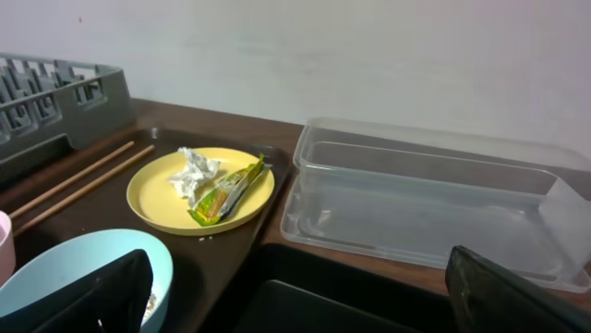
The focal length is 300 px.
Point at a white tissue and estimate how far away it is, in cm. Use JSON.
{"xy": [201, 167], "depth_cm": 39.9}
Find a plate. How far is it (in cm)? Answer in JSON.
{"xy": [157, 203], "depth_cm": 37.7}
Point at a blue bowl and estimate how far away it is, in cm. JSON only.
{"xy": [89, 251], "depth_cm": 25.9}
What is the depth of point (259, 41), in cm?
57.6
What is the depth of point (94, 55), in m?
0.700
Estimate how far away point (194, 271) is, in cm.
29.3
